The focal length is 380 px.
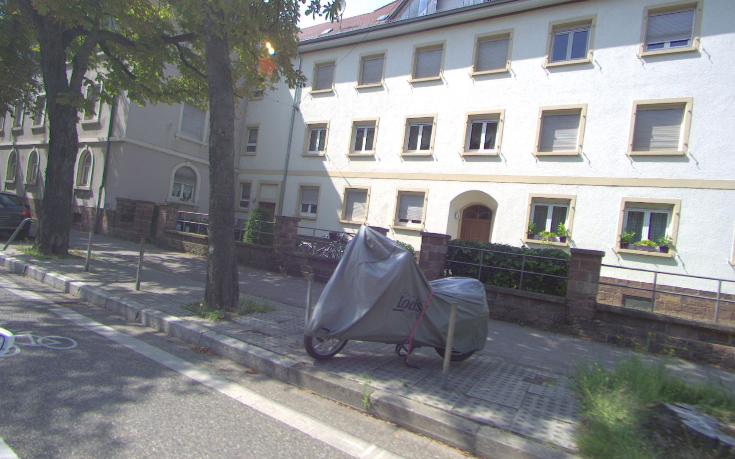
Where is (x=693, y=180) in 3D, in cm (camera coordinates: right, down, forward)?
(949, -168, 1104)

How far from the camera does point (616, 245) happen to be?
39.1 feet

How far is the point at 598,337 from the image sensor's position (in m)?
6.89

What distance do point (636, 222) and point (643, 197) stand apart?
879mm

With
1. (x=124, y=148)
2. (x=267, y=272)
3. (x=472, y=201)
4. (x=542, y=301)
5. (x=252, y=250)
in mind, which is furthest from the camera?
(x=124, y=148)

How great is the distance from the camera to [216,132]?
594 centimetres

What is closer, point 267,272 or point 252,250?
point 267,272

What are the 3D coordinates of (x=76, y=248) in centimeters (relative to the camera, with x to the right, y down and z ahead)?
(-875, 25, 1129)

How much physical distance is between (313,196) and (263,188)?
3.38m

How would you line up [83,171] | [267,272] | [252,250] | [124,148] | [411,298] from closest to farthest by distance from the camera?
[411,298] < [267,272] < [252,250] < [124,148] < [83,171]

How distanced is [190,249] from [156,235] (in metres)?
3.70

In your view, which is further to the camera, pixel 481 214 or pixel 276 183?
pixel 276 183

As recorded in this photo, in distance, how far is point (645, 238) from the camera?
38.4ft

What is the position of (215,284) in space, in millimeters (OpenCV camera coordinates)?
(-2345, 660, 5757)

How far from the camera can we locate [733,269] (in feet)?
34.5

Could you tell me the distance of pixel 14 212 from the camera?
12060mm

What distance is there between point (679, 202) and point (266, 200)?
16915 mm

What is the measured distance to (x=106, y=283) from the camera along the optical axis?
6.97 meters

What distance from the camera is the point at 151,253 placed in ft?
40.6

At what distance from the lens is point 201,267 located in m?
10.4

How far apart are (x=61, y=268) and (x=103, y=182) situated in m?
10.6

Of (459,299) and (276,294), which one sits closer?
(459,299)

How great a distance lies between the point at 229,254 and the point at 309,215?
42.0 ft
